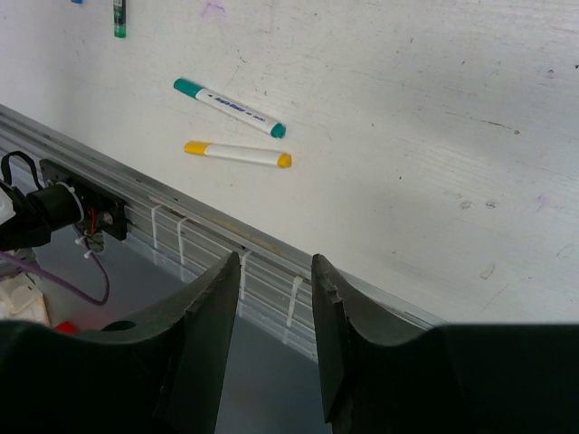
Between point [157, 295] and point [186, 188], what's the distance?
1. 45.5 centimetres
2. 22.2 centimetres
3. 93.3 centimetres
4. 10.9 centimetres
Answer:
2
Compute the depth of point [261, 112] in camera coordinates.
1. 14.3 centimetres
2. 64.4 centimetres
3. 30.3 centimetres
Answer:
3
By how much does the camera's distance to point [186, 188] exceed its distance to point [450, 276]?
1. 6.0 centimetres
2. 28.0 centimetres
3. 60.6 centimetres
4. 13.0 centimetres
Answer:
4
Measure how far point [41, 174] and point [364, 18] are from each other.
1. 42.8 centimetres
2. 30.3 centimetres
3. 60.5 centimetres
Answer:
3
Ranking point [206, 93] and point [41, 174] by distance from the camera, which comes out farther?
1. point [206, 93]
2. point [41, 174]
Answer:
2
